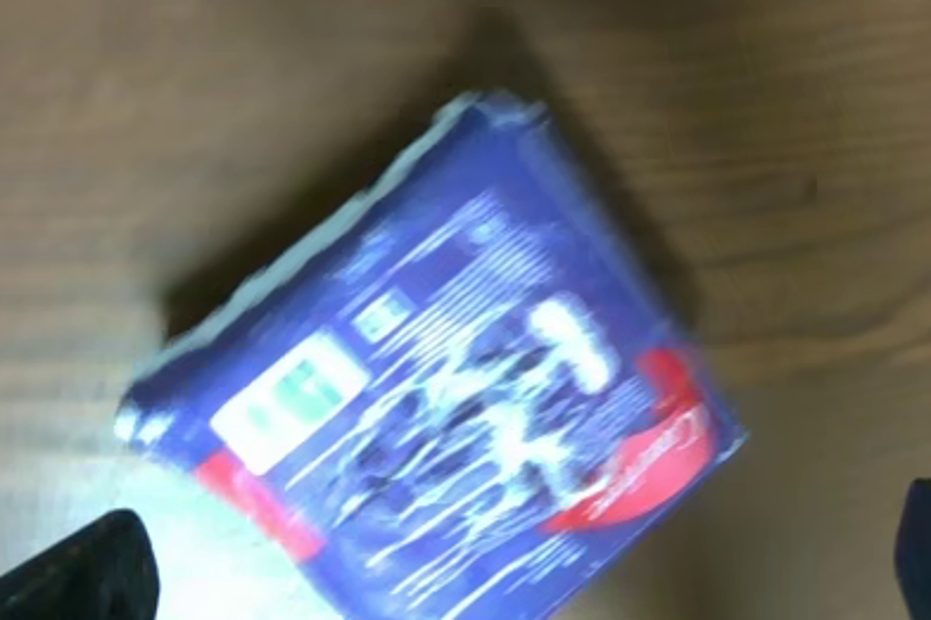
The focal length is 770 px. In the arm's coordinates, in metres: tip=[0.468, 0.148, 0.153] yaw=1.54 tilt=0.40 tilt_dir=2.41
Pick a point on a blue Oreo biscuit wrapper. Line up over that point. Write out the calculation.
Blue Oreo biscuit wrapper: pixel (442, 400)
Going straight down, the gripper lands at: (401, 368)
Gap right in the image ≈ 0.010 m
Gap up in the image ≈ -0.010 m
Image right, in the arm's axes = (cos(yaw), sin(yaw)) = (cos(1.54), sin(1.54)) = (0.031, 1.000)
Image up, in the arm's axes = (-sin(yaw), cos(yaw)) = (-1.000, 0.031)
Move = gap right · image right + gap up · image up = 0.010 · (0.031, 1.000) + (-0.010) · (-1.000, 0.031) = (0.010, 0.010) m
Target = tip + move = (0.468, 0.148) + (0.010, 0.010) = (0.478, 0.158) m
Length of the move = √(0.010² + 0.010²) = 0.014 m
Already lined up (within 0.02 m)? 0.014 < 0.02, so yes
